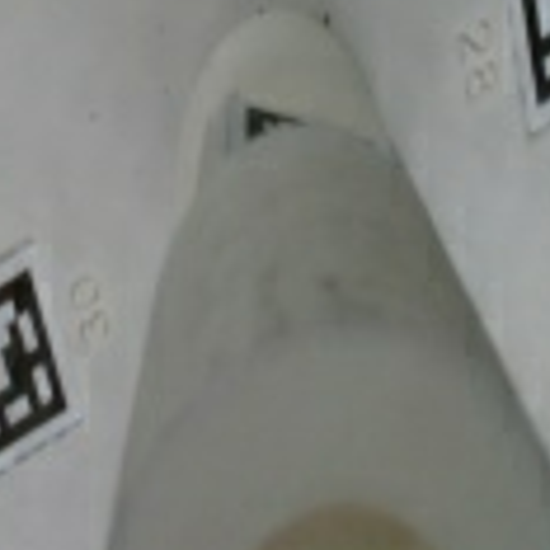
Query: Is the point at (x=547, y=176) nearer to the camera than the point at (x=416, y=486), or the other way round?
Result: The point at (x=416, y=486) is nearer.
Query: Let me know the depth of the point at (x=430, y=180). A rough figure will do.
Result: The depth is 0.16 m.
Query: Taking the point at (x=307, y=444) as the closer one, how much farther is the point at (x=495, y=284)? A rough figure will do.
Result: The point at (x=495, y=284) is 0.10 m farther back.
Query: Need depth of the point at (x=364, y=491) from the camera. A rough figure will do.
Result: 0.06 m, roughly.
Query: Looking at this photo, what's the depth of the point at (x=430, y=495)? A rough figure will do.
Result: The point at (x=430, y=495) sits about 0.06 m away.
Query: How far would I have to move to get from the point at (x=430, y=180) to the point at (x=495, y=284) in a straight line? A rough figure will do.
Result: Roughly 0.02 m in a straight line.
